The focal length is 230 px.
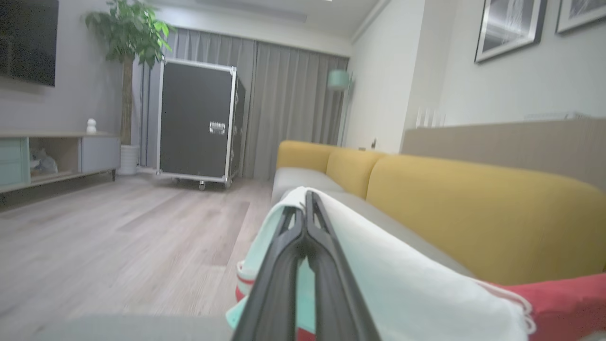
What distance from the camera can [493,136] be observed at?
1080 mm

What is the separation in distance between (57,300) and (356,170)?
178.9 centimetres

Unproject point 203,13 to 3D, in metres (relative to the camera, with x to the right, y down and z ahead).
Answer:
(-1.351, -2.297, 3.089)

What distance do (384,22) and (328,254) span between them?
2.999 metres

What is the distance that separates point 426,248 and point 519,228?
278mm

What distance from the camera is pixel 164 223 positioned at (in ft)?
5.116

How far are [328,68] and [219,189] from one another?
2.415 metres

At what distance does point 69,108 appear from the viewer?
6.763ft

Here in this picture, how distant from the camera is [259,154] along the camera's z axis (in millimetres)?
3536

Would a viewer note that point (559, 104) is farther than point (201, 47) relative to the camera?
No

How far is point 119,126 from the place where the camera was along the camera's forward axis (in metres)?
2.786

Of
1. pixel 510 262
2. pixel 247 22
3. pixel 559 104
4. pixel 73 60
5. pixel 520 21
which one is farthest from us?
pixel 247 22

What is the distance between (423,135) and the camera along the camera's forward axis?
1.612 m

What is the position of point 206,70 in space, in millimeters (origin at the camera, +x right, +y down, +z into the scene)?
(-943, -1076, 2242)

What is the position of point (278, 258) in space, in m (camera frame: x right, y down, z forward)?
(-0.007, 0.023, 0.069)

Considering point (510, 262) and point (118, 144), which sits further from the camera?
point (118, 144)

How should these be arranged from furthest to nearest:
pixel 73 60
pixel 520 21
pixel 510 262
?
1. pixel 73 60
2. pixel 520 21
3. pixel 510 262

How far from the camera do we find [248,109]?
134.48 inches

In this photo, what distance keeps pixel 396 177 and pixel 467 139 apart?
1.381 feet

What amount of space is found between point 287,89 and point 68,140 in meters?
2.575

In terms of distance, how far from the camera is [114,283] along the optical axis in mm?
917

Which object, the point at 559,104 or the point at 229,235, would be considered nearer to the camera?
the point at 559,104

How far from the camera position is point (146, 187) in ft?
7.547
